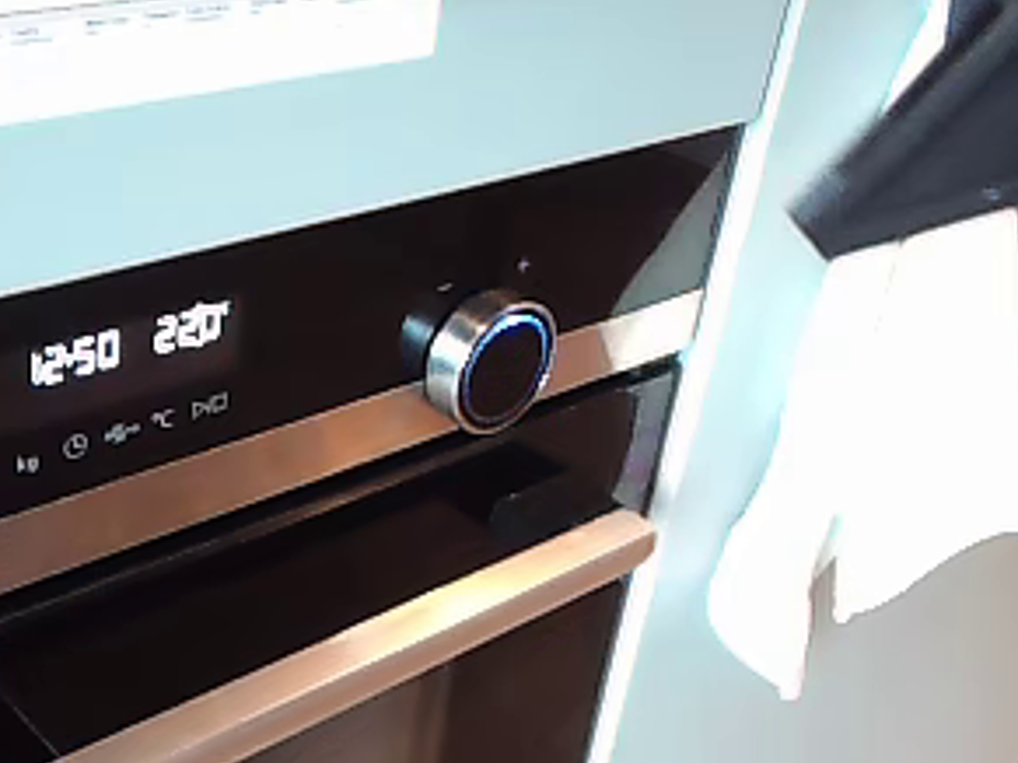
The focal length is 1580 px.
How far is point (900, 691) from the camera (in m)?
1.009
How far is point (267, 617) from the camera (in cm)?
53.2
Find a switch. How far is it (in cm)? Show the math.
Pixel: (488, 358)
Endpoints: (471, 432), (481, 292)
Size in the image = sqrt((481 - 471)^2 + (432 - 292)^2) = 140 px
True size ≈ 5.0 cm
Depth = focal length * true size / size in the image = 1580 * 5.0 / 140 = 56.4 cm
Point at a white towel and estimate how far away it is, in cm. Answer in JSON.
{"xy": [872, 446], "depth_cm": 69.0}
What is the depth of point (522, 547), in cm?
59.6
